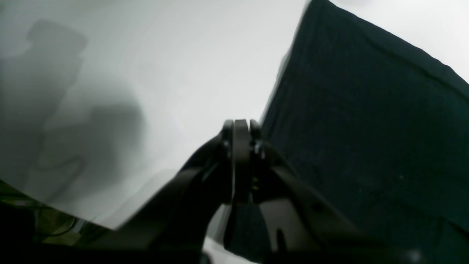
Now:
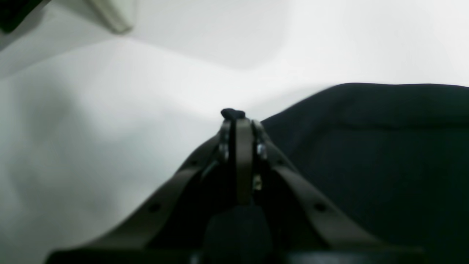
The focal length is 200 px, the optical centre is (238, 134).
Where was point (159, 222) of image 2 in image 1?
on the gripper
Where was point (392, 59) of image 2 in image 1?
[425, 37]
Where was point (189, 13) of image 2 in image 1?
out of view
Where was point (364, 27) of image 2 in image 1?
[415, 13]
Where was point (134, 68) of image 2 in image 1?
out of view
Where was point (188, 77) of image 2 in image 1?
out of view
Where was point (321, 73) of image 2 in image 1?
[383, 24]
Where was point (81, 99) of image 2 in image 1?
out of view
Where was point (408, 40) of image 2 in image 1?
[436, 31]
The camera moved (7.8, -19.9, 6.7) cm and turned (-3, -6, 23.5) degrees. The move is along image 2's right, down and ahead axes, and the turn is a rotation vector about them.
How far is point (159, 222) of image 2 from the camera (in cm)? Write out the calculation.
Match in image 1: it moves with the camera, so can't triangulate
Depth ~ 5.6 cm
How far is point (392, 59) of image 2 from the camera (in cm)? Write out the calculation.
Match in image 1: (425, 37)
Lens distortion: small
With the camera's turn undone = (425, 37) rotated by (3, 6, -23.5) degrees = (409, -69)
Disparity in y = -69 - 59 = -128 px
Pixels from centre = -69 - 134 = -203 px
Depth = (focal length * move down - pixels from centre * move ahead) / disparity = (200 * (-19.9) - (-203) * 6.7) / (-128) = (-3980 - (-1360.1)) / (-128) = -2619.9 / (-128) = 20.5 cm
